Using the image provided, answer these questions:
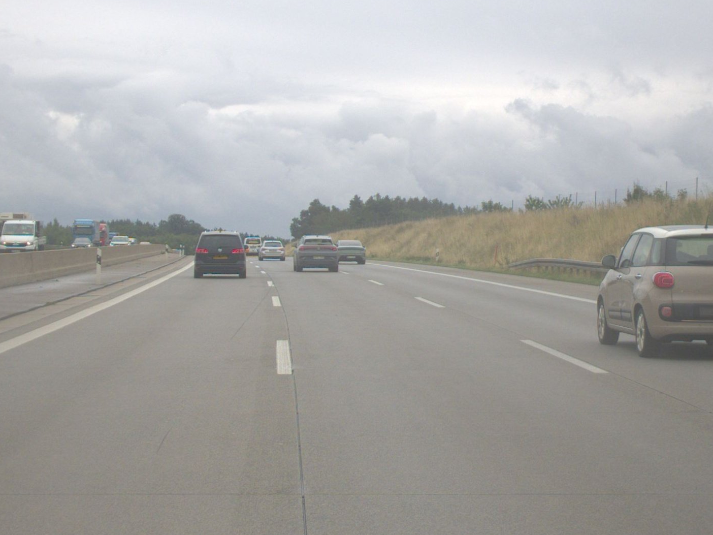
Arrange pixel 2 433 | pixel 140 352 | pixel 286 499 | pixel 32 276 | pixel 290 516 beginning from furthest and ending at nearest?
pixel 32 276, pixel 140 352, pixel 2 433, pixel 286 499, pixel 290 516

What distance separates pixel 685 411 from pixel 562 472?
14.2 feet

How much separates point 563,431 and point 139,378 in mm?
6124

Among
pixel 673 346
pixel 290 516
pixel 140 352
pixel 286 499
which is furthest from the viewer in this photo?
pixel 140 352

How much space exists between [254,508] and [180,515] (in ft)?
1.47

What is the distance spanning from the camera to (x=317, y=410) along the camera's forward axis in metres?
15.4

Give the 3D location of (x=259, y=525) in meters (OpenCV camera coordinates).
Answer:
(-0.51, 1.35, 9.21)

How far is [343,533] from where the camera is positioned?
29.4 ft

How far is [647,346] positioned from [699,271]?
117 inches

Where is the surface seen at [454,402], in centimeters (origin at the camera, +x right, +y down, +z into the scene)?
(90, 123, 1605)

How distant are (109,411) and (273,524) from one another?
6119mm

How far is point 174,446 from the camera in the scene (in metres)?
12.6

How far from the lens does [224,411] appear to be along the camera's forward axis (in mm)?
15015

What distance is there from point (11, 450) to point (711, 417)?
597cm

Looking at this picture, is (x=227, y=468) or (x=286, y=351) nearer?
(x=227, y=468)

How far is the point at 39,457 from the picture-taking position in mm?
12010

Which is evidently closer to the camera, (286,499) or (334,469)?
(286,499)

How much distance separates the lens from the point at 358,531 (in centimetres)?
907

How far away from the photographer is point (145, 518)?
371 inches

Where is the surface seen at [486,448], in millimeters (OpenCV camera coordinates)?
(947, 1311, 12689)

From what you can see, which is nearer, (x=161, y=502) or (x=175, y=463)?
(x=161, y=502)

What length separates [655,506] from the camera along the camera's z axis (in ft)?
33.0

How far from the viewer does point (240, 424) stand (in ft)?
46.2
